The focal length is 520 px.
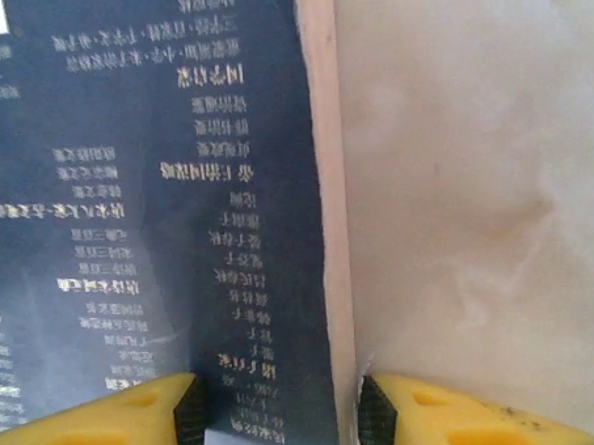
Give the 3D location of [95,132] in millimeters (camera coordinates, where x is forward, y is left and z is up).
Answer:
(81, 32, 14)

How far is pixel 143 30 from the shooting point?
0.241 ft

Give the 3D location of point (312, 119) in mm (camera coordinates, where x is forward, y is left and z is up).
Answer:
(71, -2, 14)

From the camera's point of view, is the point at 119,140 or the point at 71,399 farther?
the point at 71,399

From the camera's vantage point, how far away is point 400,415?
7.6cm

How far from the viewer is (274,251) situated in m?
0.080

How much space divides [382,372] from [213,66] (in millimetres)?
57

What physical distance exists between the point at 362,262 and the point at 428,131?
0.079 ft

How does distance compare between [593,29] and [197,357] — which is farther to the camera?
[197,357]

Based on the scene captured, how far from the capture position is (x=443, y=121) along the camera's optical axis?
7.6 centimetres

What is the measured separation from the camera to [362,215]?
3.30 inches

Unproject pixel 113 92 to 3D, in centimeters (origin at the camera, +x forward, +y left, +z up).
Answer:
(7.8, 2.8, 2.0)

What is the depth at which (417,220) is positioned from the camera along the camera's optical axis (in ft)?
0.268

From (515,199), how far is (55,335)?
8.5 cm

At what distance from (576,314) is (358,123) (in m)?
0.044

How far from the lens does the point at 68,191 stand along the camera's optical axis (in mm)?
86

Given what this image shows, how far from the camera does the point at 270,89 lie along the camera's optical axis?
7.1 cm

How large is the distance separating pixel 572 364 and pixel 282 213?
0.051 meters

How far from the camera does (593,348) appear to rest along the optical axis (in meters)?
0.080

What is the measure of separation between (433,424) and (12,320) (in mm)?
80
